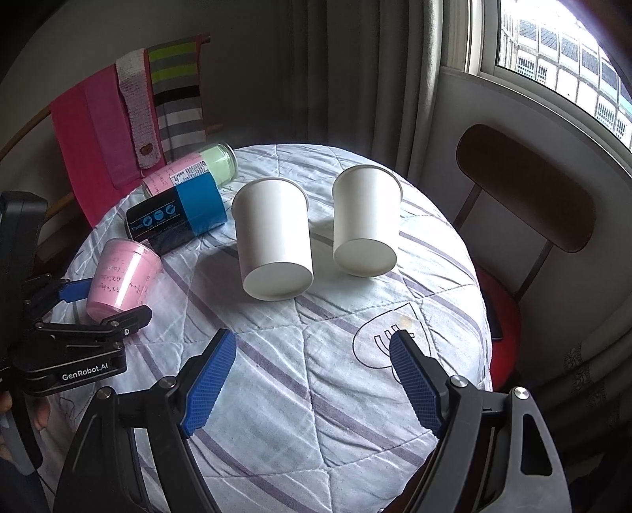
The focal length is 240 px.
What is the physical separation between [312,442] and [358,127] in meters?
0.958

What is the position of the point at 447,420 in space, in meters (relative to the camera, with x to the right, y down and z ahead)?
(0.043, 0.048, 0.057)

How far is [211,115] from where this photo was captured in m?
0.891

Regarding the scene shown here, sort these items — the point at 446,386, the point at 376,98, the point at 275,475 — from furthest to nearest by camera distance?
the point at 376,98
the point at 275,475
the point at 446,386

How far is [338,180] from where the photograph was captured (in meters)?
0.225

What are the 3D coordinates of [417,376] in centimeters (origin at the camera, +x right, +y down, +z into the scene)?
(4.1, 4.1, 8.2)

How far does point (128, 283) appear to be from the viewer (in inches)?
6.14

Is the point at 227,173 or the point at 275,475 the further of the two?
the point at 227,173

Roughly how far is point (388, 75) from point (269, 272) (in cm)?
77.2

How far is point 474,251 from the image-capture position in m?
0.680

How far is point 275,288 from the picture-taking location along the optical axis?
0.600 ft

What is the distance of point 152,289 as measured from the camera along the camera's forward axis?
20.7 cm

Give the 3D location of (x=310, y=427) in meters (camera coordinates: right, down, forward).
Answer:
(-0.001, 0.100, 0.131)

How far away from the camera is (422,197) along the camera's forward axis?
30.9 cm

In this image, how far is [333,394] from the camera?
14.5cm

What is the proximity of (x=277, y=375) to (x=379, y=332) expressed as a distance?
0.081 m

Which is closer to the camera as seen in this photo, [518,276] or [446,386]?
[446,386]

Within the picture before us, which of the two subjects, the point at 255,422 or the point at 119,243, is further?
the point at 119,243

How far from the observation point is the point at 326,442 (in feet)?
0.406

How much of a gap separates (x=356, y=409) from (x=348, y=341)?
0.051 m

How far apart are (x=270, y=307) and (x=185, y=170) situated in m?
0.218

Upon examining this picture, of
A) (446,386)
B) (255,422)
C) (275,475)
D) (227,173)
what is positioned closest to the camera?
(446,386)

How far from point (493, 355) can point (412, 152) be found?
64.6cm
